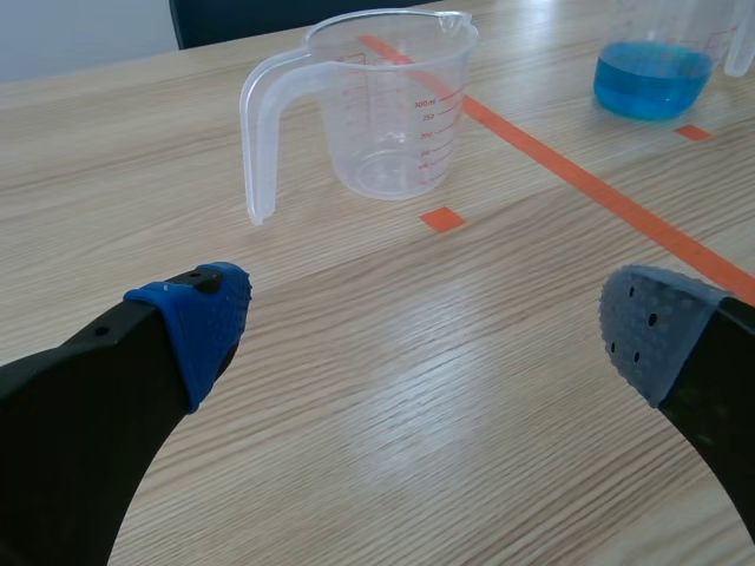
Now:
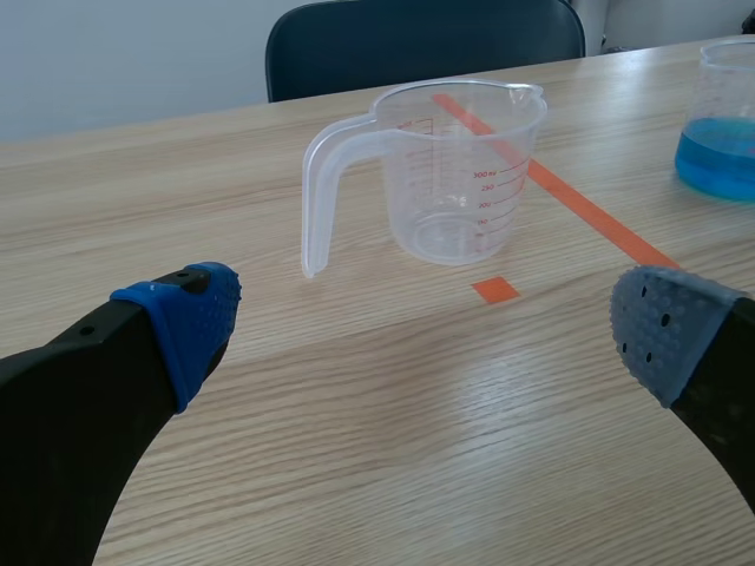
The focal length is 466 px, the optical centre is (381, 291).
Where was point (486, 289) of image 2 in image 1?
[434, 219]
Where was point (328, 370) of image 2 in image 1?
[292, 311]
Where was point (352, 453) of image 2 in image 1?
[328, 383]
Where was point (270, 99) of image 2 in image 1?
[181, 47]
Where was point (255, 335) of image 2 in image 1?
hidden
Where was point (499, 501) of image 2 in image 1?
[470, 405]
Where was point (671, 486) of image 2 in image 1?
[614, 371]
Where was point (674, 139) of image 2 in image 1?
[590, 66]
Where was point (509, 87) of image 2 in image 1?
[438, 16]
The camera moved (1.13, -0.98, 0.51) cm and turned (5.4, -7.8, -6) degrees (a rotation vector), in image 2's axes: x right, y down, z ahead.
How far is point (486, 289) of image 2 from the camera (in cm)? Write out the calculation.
Match in image 1: (434, 219)
Lens distortion: small
With the camera's turn undone = (434, 219) rotated by (-5.4, 7.8, 6) degrees = (504, 272)
Parallax in x = 504 - 486 = 18 px
Pixels from centre = 504 - 381 = 123 px
Depth = (focal length * move right - pixels from centre * move ahead) / parallax = (466 * 1.13 - 123 * 0.51) / 18 = (526.58 - 62.73) / 18 = 463.85 / 18 = 25.8 cm
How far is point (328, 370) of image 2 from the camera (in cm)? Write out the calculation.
Match in image 1: (292, 311)
Lens distortion: small
With the camera's turn undone = (292, 311) rotated by (-5.4, 7.8, 6) degrees = (352, 349)
Parallax in x = 352 - 328 = 24 px
Pixels from centre = 352 - 381 = -29 px
Depth = (focal length * move right - pixels from centre * move ahead) / parallax = (466 * 1.13 - (-29) * 0.51) / 24 = (526.58 - (-14.79)) / 24 = 541.37 / 24 = 22.6 cm
